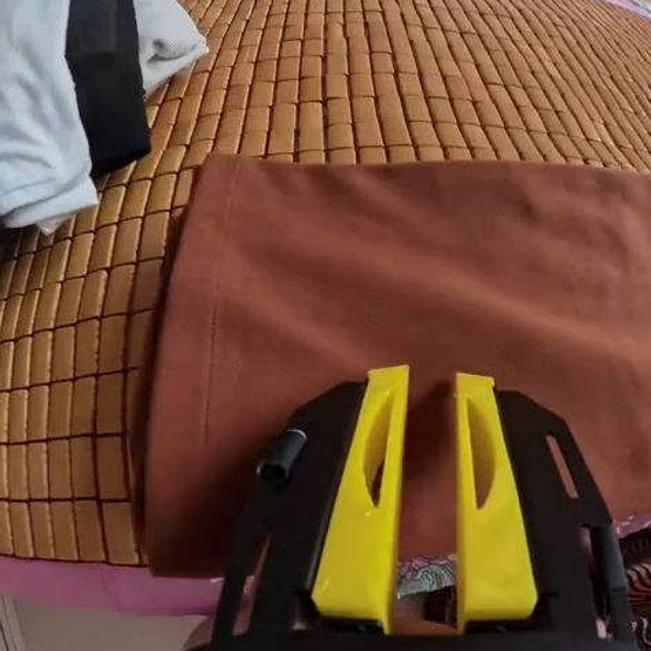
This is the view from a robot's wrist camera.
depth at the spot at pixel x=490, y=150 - 11.4 in
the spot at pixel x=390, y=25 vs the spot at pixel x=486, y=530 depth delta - 12.7 in
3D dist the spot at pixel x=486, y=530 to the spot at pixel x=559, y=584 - 0.7 in
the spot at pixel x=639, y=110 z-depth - 13.3 in
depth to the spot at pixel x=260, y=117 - 12.8 in
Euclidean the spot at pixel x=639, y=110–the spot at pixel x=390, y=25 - 12.9 in
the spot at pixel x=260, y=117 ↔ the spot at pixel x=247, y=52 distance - 5.0 in
